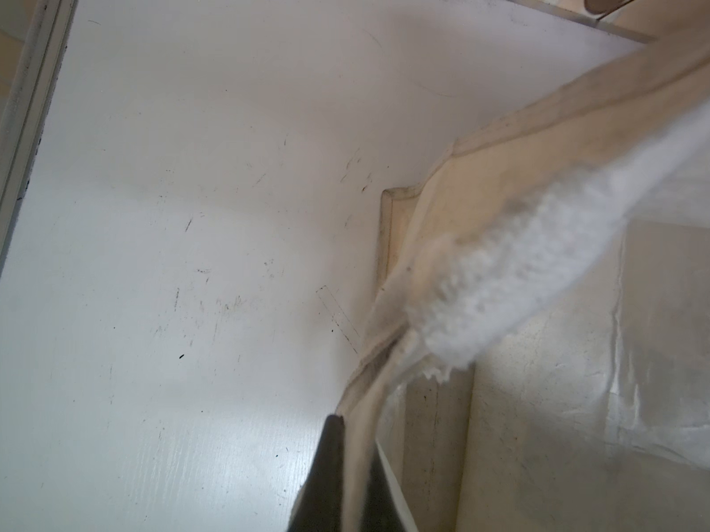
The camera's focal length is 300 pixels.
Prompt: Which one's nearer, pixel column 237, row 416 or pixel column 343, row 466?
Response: pixel column 343, row 466

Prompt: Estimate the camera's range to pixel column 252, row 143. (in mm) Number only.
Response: 311

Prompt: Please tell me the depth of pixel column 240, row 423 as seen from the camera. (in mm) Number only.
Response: 278

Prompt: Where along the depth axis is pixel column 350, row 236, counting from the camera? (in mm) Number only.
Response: 318

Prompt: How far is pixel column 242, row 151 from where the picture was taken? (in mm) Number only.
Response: 308

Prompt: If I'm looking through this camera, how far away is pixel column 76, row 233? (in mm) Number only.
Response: 272

